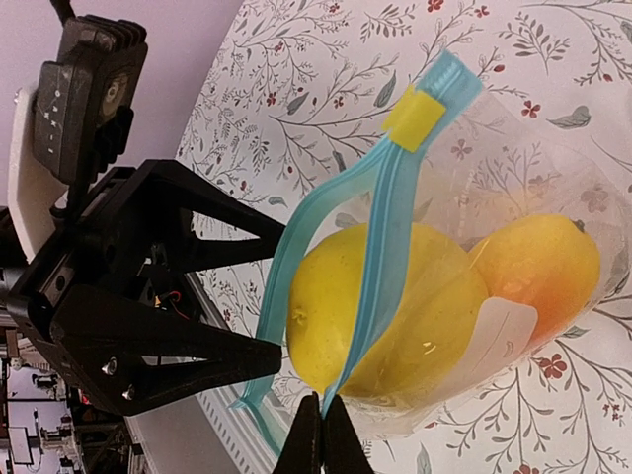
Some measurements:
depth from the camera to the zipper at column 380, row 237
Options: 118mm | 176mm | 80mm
80mm
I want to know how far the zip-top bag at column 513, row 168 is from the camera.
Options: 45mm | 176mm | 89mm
176mm
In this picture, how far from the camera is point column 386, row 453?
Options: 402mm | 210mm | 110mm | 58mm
210mm
